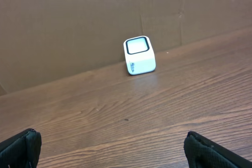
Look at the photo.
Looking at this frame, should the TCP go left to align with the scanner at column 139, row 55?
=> No.
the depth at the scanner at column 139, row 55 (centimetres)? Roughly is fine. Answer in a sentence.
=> The scanner at column 139, row 55 is at a depth of 47 centimetres.
